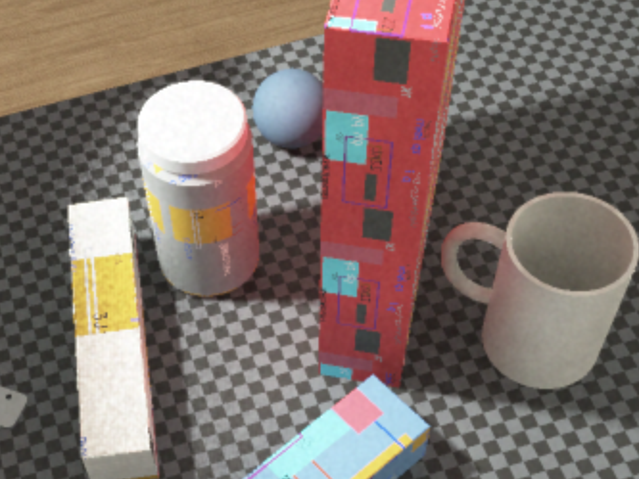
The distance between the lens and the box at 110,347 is 671mm.
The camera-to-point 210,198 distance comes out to 662mm.
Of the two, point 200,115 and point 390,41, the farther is point 200,115.
